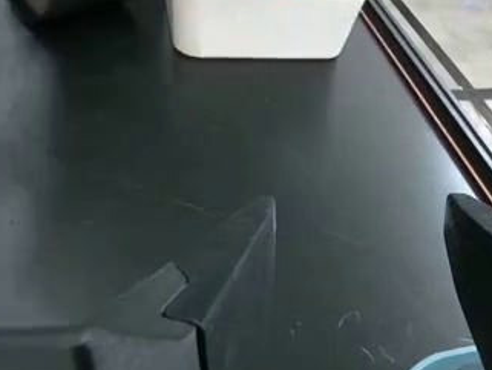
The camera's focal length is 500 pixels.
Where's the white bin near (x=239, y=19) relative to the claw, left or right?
That's left.

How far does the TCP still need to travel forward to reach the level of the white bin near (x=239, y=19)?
Estimated 15 inches.

